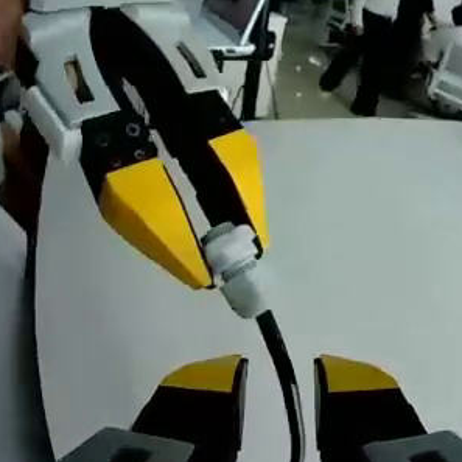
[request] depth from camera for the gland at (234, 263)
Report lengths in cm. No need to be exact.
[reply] 11 cm
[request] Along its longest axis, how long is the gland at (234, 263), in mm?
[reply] 35 mm
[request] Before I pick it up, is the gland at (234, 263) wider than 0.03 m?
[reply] Nope
